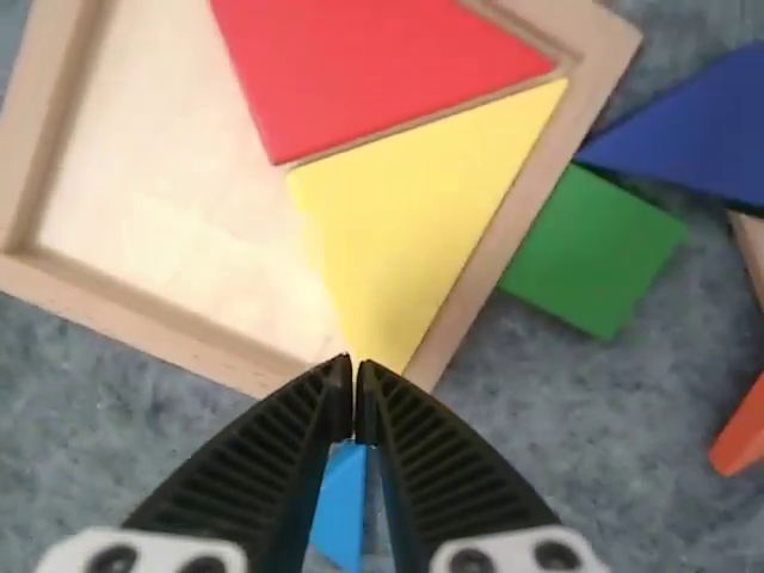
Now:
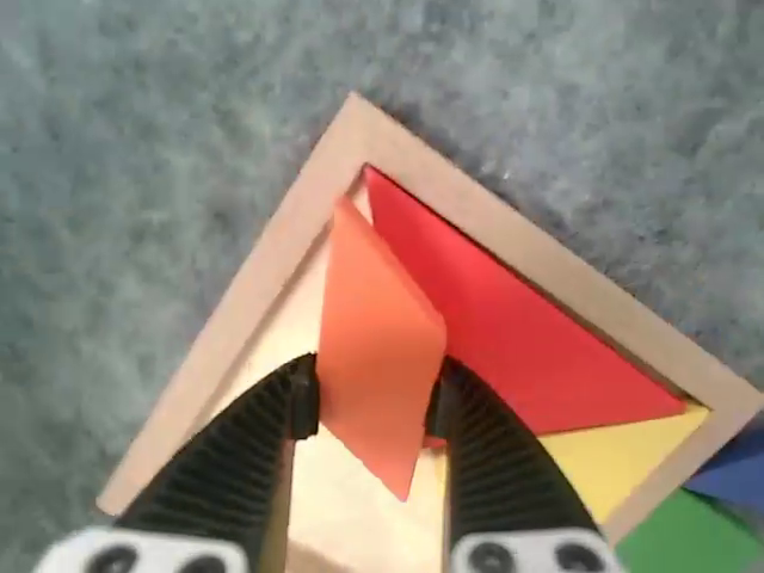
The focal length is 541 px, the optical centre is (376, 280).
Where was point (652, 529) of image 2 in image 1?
[553, 223]
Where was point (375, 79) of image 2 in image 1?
out of view
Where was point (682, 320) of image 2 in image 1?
out of view
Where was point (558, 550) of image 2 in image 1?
on the gripper
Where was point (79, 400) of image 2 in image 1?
out of view
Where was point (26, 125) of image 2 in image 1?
out of view
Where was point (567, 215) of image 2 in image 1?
out of view
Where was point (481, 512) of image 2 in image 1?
on the gripper
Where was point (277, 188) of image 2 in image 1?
out of view
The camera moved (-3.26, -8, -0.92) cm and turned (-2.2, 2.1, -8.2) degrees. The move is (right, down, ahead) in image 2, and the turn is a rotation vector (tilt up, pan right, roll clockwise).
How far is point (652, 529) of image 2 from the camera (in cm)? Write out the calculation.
Match in image 1: (553, 223)
Lens distortion: small
With the camera's turn undone = (553, 223) rotated by (2.2, -2.1, 8.2) degrees = (540, 227)
Parallax in y = 227 - 529 = -302 px
Pixels from centre = 227 - 280 = -53 px
Depth = (focal length * move down - pixels from centre * move ahead) / parallax = (541 * (-8) - (-53) * (-0.92)) / (-302) = (-4328 - 48.76) / (-302) = -4376.76 / (-302) = 14.5 cm
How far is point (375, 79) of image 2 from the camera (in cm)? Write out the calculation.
Match in image 1: out of view, so can't triangulate
Depth by eye ~ 11.4 cm
